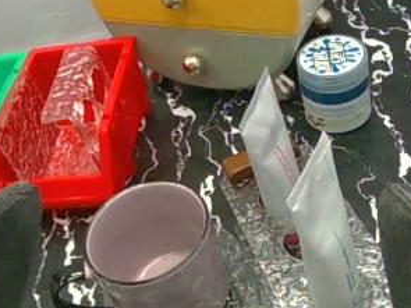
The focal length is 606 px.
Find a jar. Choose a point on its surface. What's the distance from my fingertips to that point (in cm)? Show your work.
Where the fingertips would meet: pixel (206, 197), depth: about 14.9 cm
Jar: pixel (336, 81), depth: about 52.9 cm
Ahead = object depth - fingertip depth = 52.9 - 14.9 = 38.0 cm
Right of the fingertips: about 9.4 cm
Down from the fingertips: about -5.7 cm
Distance = sqrt(ahead^2 + right^2 + down^2) = sqrt(38.0^2 + 9.4^2 + (-5.7)^2) = 39.6 cm
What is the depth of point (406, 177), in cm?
51.5
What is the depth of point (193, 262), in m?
0.390
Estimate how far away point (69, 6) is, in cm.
77.6
